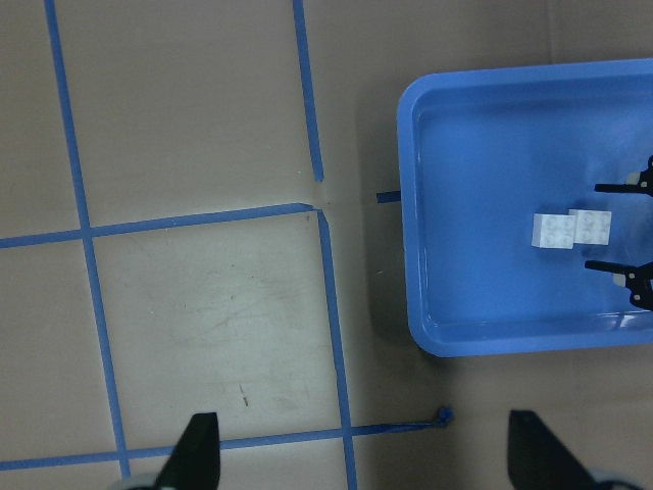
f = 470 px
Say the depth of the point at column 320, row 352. Approximately 0.489m.
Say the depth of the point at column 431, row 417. Approximately 0.494m.
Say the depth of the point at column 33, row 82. Approximately 0.466m.
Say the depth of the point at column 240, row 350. Approximately 0.490m.
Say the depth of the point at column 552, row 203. Approximately 0.468m.
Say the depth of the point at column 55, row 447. Approximately 0.504m.
